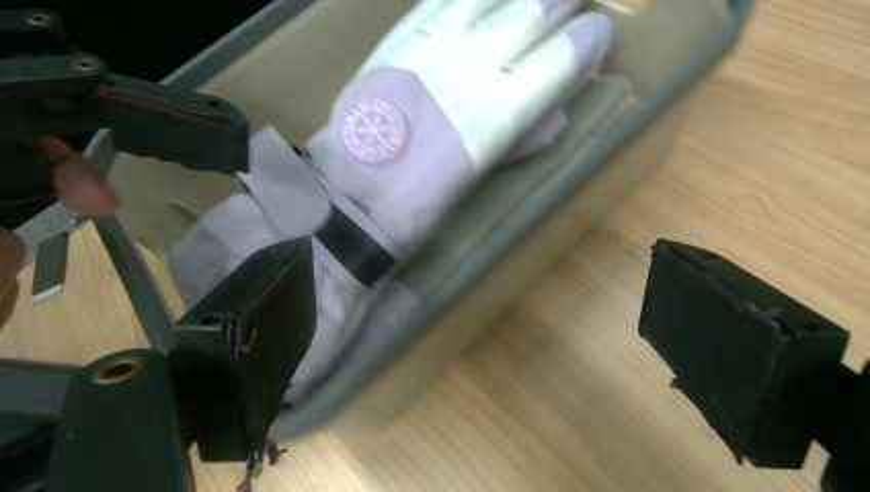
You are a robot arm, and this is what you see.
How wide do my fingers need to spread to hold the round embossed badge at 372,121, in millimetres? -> Best guess: 29 millimetres.
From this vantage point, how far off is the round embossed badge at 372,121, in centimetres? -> I'd estimate 20 centimetres.
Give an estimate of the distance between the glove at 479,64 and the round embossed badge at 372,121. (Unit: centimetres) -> Somewhere around 5 centimetres.
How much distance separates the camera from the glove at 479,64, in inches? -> Looks like 8 inches.
